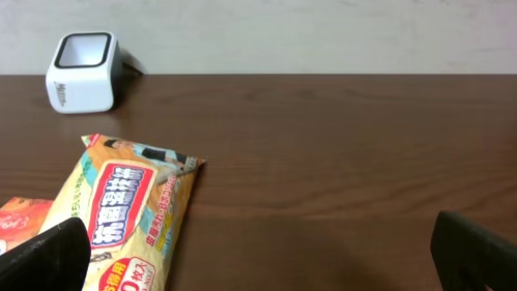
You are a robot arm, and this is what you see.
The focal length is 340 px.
Q: what sideways move puts the gripper in line with the white barcode scanner at pixel (84, 75)?
[a] right: 0.237 meters [b] left: 0.237 meters
A: b
Q: How far in front of the tool tip does the white barcode scanner at pixel (84, 75) sit along the tool axis, ignoring sideways offset?
[a] 0.197 meters [b] 0.373 meters [c] 0.055 meters [d] 0.104 meters
A: b
